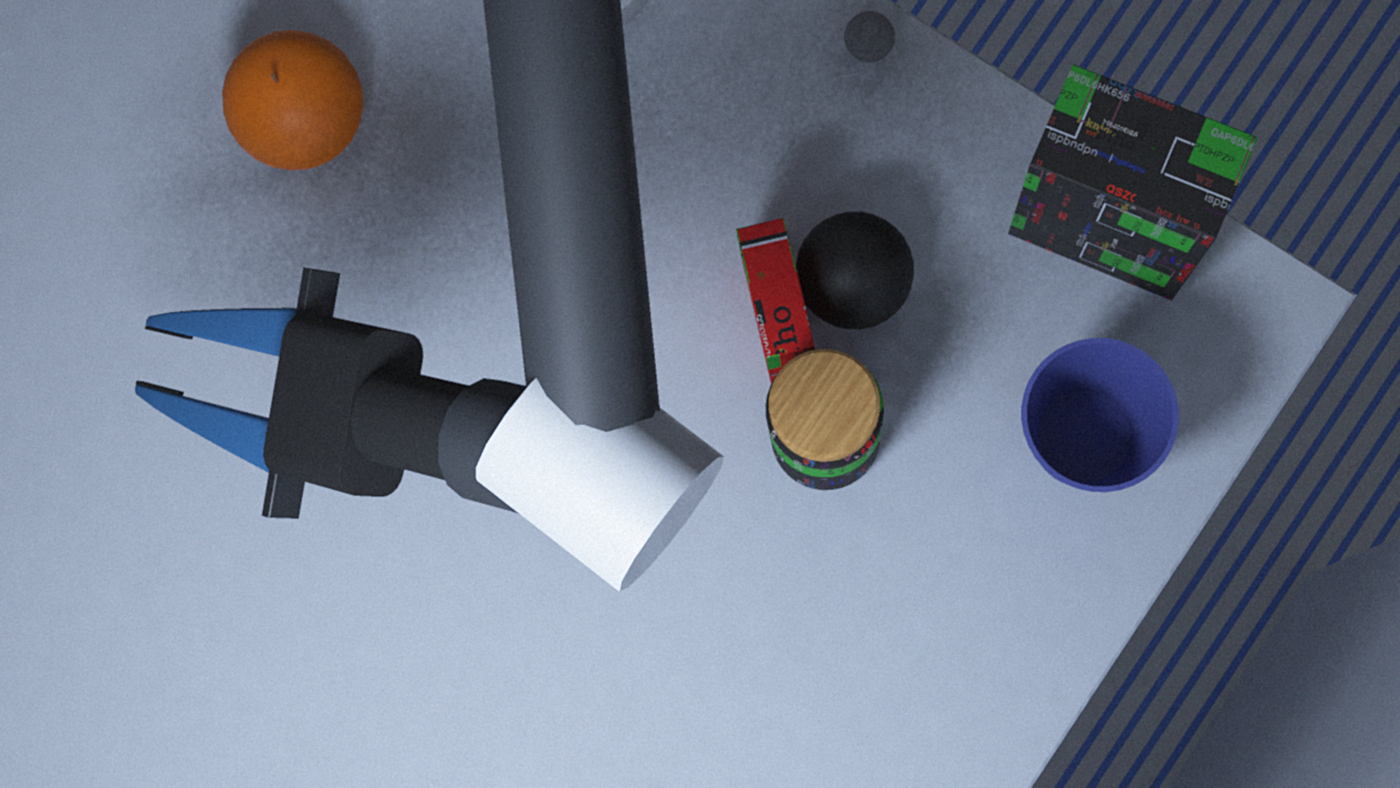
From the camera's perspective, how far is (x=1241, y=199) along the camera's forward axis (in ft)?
6.99

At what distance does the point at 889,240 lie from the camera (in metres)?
1.22

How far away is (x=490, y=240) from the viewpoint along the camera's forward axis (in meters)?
1.29

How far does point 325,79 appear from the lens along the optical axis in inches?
48.97

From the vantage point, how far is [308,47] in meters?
1.25

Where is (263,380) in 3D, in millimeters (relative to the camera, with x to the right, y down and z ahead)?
(-254, -8, 1286)

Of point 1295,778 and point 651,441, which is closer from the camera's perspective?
point 651,441

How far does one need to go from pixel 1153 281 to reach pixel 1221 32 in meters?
1.00

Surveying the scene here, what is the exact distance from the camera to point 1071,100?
1.13 metres

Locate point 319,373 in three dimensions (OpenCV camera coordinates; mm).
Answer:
(-176, -9, 1021)

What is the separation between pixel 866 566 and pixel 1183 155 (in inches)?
11.59

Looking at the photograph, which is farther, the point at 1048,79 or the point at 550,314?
the point at 1048,79

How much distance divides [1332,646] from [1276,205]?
57.2 centimetres

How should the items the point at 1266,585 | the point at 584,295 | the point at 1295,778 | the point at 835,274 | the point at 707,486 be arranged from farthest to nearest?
the point at 1266,585 > the point at 1295,778 > the point at 835,274 > the point at 707,486 > the point at 584,295

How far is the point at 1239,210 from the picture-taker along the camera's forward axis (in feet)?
6.99

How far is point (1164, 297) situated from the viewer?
1259mm

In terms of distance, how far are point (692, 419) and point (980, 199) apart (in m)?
0.21
